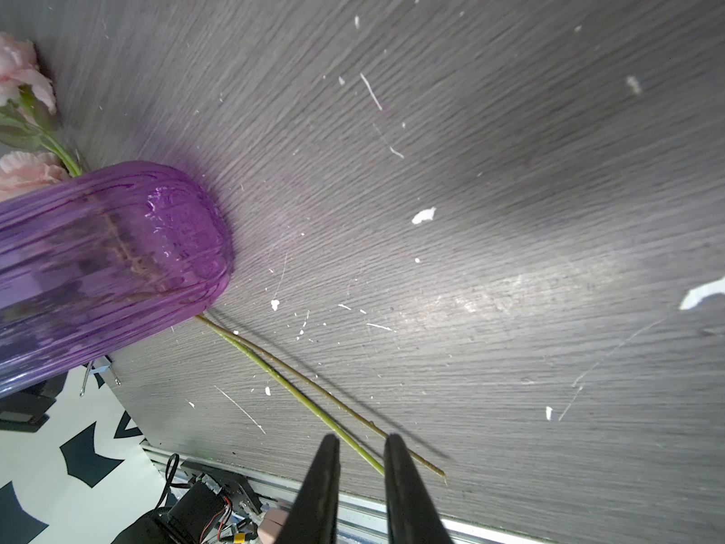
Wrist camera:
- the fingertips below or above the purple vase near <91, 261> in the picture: Below.
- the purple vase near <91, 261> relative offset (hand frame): Left by 15.3 cm, then up by 1.7 cm, then forward by 9.6 cm.
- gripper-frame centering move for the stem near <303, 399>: Left by 5.2 cm, then down by 12.1 cm.
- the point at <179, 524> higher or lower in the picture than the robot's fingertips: Lower.
